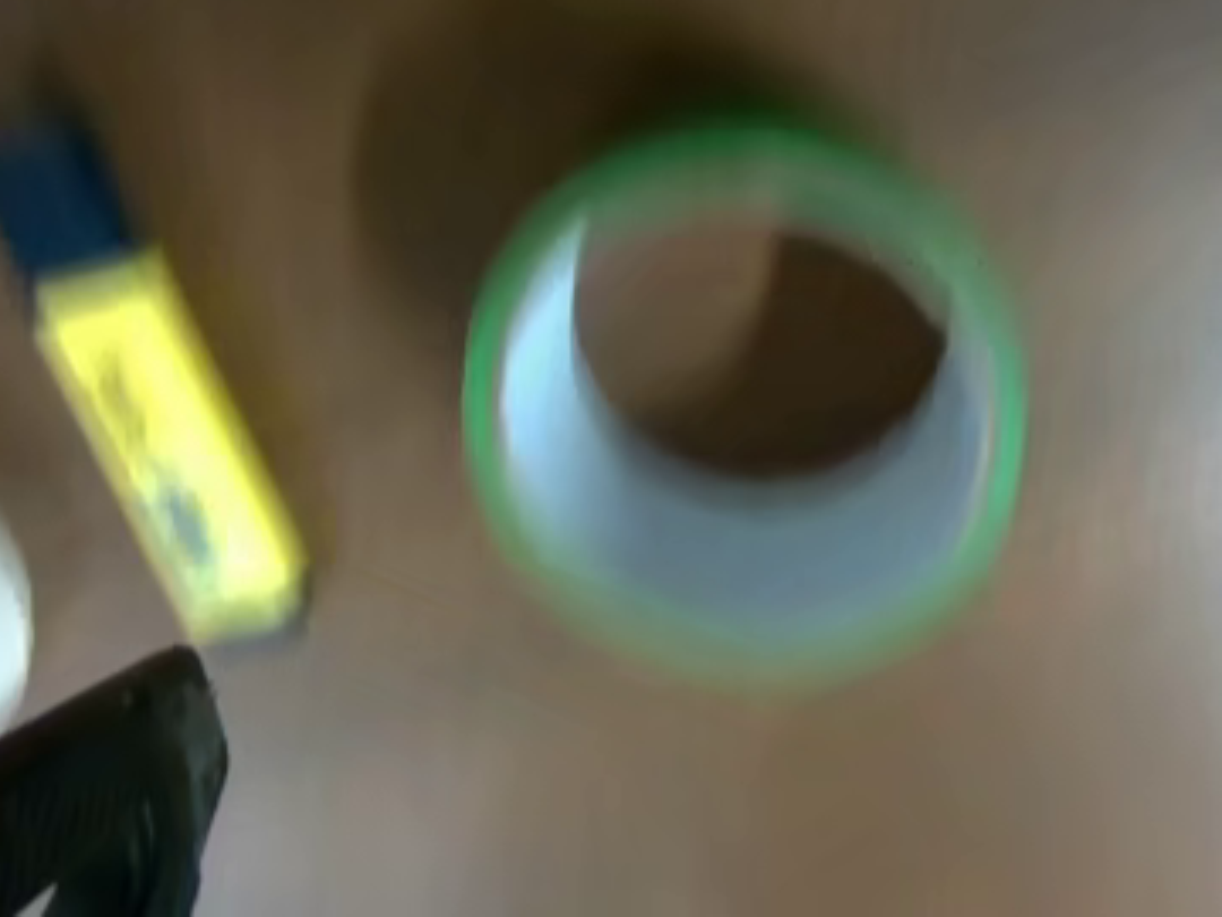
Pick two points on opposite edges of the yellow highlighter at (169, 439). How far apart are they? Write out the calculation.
True span ≈ 12.4 cm
Edges: (14, 129), (266, 633)
Apparent span = √((266 - 14)² + (633 - 129)²) = 563 px
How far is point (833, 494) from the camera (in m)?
0.230
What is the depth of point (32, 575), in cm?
25.8
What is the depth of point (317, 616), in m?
0.256
